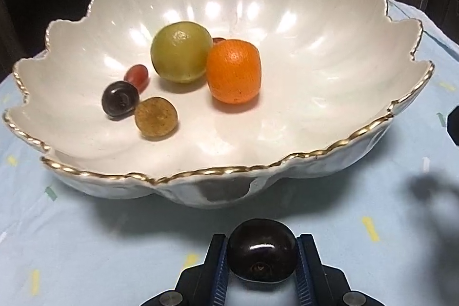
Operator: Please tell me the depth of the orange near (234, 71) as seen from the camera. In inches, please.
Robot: 6.8 inches
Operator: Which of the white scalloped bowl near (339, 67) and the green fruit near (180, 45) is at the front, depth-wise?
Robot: the green fruit
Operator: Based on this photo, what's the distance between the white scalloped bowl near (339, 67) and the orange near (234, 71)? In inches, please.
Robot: 3.6 inches
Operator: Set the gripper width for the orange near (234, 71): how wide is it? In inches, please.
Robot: 1.3 inches
